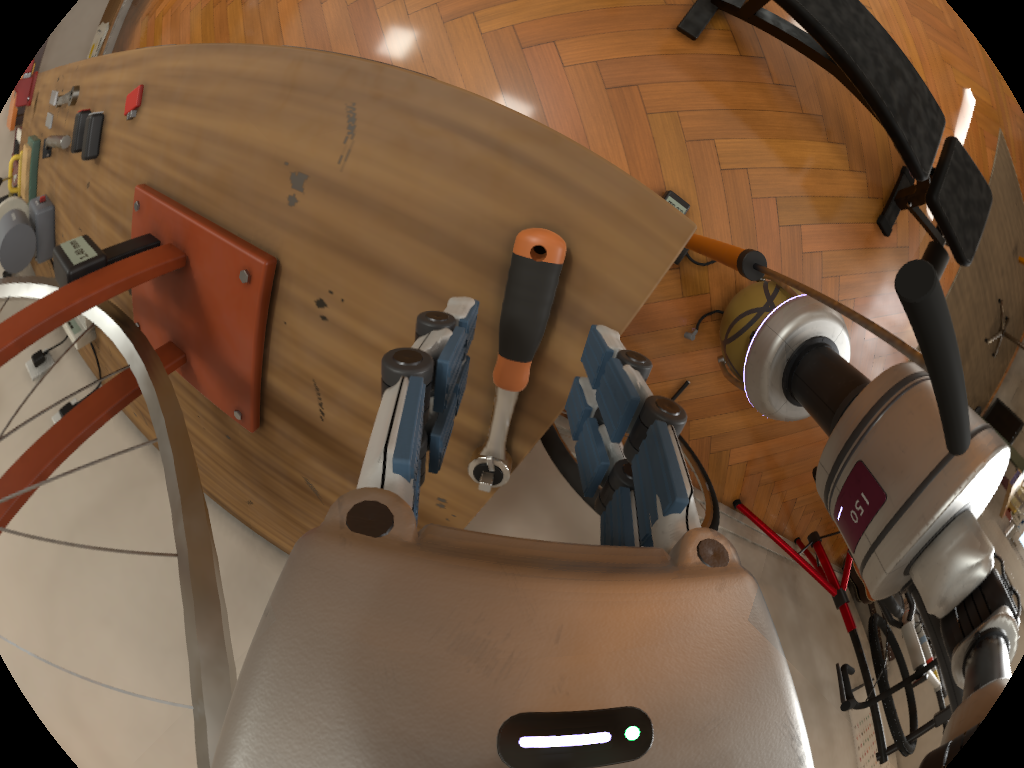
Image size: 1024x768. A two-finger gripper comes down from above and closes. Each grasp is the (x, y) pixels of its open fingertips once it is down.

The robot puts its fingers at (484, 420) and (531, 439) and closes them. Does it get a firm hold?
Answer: No

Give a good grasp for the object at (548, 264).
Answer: [[479, 366], [543, 381]]

